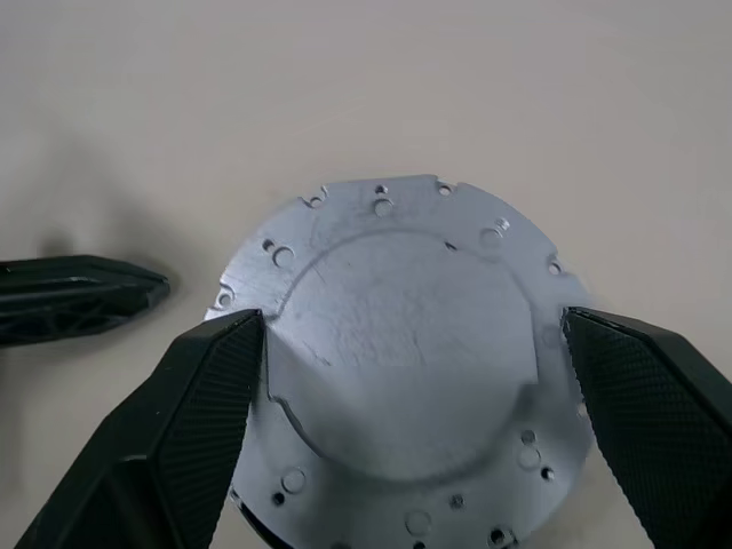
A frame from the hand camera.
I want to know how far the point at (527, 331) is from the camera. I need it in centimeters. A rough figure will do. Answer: 10cm
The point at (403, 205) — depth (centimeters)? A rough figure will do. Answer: 11cm
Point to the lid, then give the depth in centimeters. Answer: (400, 355), 9cm
